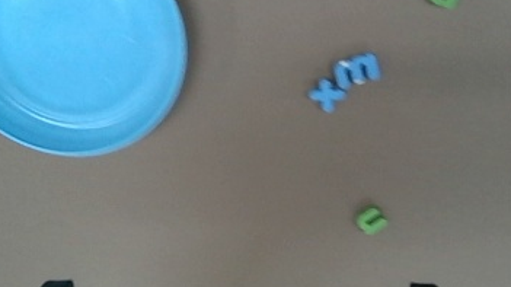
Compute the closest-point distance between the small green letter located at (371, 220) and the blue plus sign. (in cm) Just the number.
10.9
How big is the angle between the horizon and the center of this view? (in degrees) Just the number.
65
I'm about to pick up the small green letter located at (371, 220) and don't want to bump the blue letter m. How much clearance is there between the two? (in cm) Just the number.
12.5
